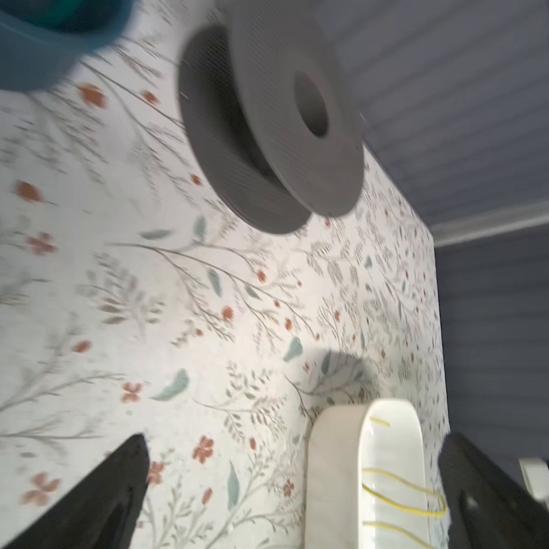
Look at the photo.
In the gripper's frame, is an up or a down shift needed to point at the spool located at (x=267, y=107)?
up
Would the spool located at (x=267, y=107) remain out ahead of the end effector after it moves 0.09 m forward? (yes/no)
yes
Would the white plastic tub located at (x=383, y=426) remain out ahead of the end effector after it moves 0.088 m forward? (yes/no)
yes
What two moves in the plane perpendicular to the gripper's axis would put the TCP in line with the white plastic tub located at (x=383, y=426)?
4.5 in right, then 9.6 in down
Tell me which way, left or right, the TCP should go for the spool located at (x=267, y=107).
left
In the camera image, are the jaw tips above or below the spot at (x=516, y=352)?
below
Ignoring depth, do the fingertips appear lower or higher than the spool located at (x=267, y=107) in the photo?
lower
